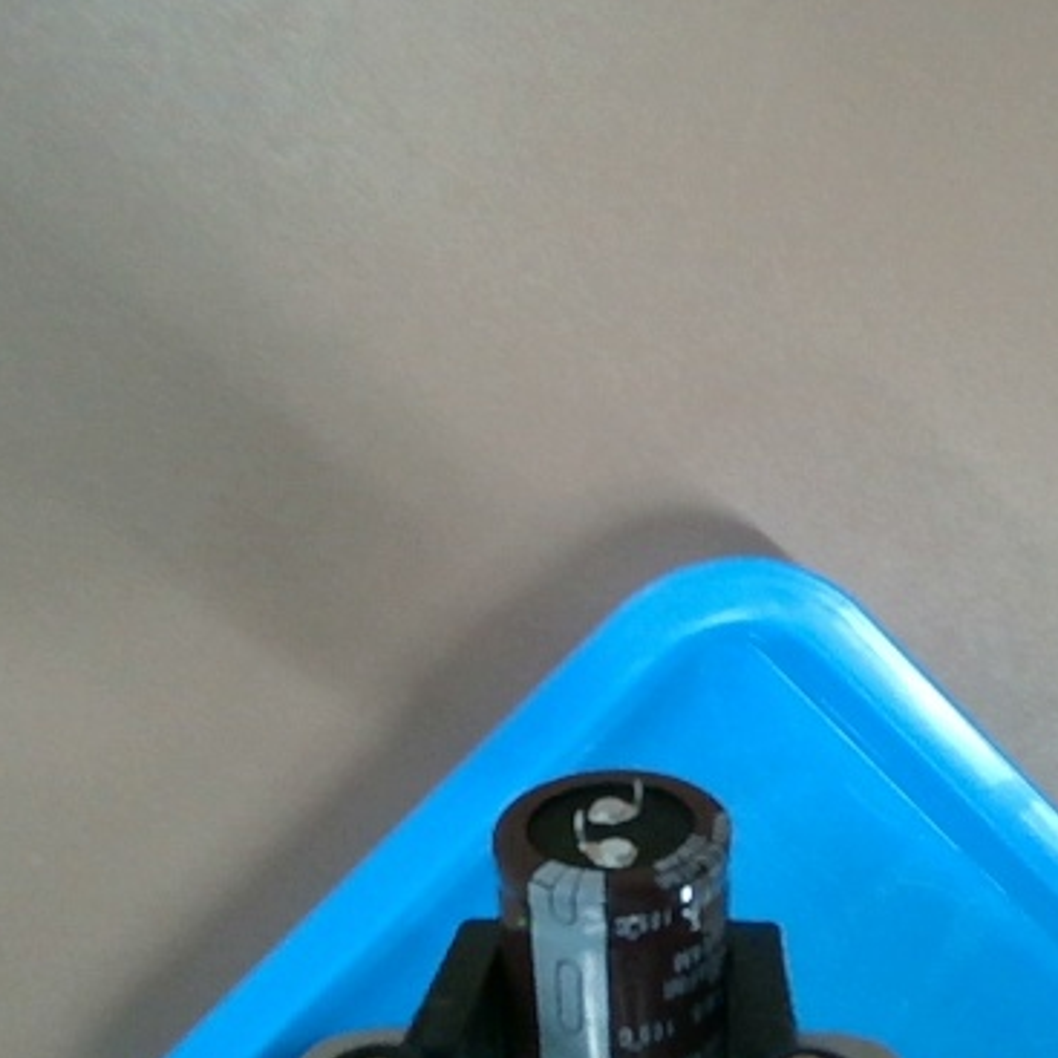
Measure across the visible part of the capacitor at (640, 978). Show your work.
Physical size ~ 2.6 cm
Edge pixels: (508, 978), (722, 978)
Apparent size = 722 - 508 = 214 px
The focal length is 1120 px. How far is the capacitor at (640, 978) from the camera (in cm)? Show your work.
Depth = focal length * physical size / apparent size = 1120 * 2.6 / 214 = 13.6 cm
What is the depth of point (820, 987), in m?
0.285
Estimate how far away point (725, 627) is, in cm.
23.7
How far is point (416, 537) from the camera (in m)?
0.257
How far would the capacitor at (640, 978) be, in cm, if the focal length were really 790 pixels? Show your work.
Depth = focal length * physical size / apparent size = 790 * 2.6 / 214 = 9.6 cm
